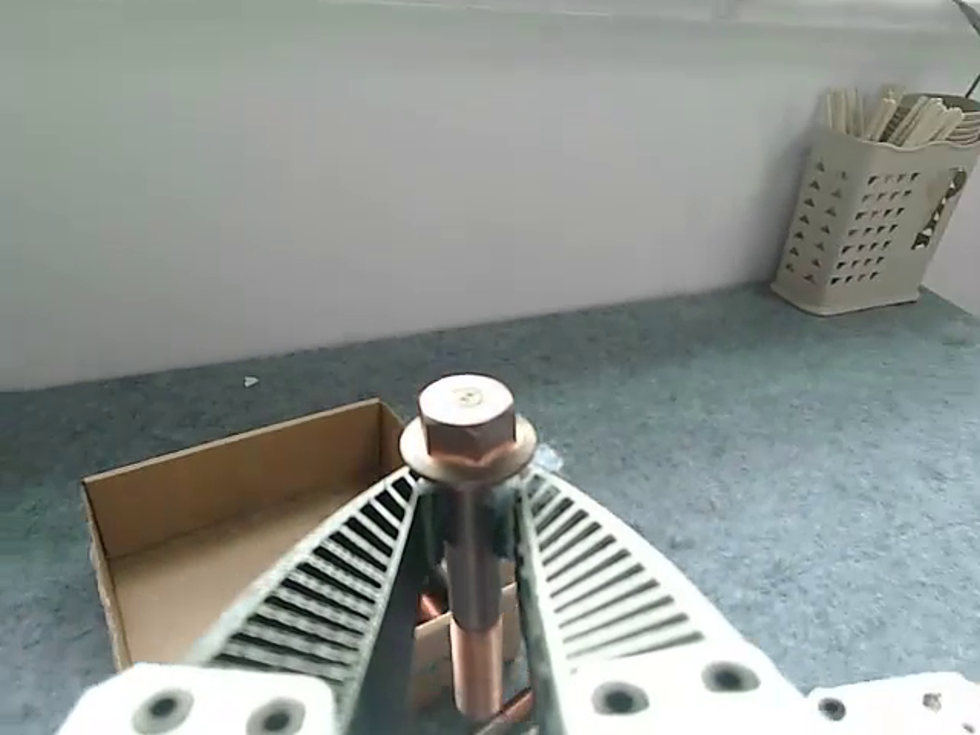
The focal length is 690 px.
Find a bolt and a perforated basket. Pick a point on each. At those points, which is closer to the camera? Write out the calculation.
Bolt: pixel (467, 414), depth ≈ 11.3 cm
Perforated basket: pixel (876, 202), depth ≈ 56.8 cm
Comparison: 11.3 < 56.8
Closer to the camera: bolt
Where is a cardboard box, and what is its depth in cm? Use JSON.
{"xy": [189, 524], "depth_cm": 35.4}
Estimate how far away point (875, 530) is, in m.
0.402
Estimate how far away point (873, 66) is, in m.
0.580
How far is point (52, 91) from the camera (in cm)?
37.4
